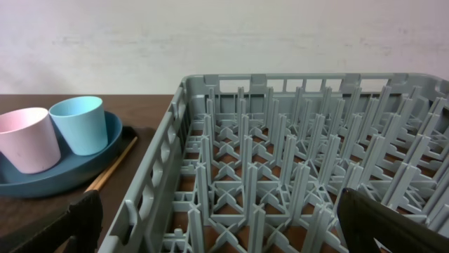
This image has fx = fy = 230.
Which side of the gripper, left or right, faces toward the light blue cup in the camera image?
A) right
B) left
B

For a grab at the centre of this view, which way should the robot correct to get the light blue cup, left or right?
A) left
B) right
A

